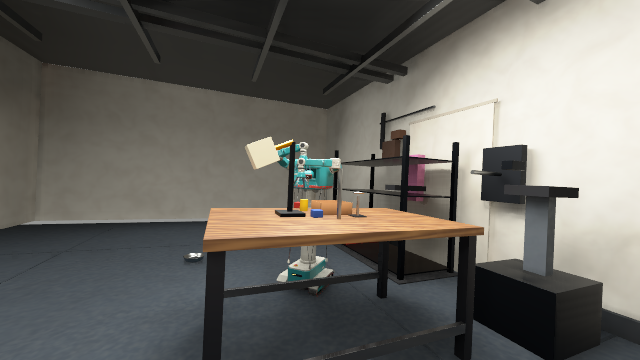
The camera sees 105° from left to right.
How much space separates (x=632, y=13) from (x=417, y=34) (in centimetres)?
207.8

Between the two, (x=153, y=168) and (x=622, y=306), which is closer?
(x=622, y=306)

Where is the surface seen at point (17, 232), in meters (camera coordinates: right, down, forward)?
(-5.036, 0.874, 4.135)

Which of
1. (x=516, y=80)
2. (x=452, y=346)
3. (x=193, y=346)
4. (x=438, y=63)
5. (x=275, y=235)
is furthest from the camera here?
(x=438, y=63)

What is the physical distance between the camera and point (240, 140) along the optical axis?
21.568 ft

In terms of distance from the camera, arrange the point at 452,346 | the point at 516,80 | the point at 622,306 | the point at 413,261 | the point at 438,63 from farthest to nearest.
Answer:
the point at 438,63
the point at 413,261
the point at 516,80
the point at 622,306
the point at 452,346

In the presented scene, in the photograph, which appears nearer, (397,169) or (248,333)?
(248,333)

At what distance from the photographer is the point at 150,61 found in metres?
4.82

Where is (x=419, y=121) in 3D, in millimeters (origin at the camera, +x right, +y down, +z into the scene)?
(1564, -920, 3904)

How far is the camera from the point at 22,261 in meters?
2.88

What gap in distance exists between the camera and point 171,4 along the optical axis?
9.725ft

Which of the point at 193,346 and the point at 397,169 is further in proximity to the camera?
the point at 397,169

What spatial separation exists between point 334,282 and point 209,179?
5123mm

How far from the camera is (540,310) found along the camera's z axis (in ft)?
5.39

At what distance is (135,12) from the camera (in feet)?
9.76

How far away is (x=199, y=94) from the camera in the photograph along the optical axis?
6.19 metres

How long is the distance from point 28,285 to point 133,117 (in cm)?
443.7

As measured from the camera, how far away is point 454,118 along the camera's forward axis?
10.901 ft

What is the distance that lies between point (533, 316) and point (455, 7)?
10.761ft

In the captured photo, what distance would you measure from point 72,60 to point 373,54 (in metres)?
5.87

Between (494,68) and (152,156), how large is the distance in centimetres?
670.5

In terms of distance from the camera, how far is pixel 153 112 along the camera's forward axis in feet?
19.12

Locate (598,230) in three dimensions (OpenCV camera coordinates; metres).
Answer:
(2.328, 0.422, 2.076)
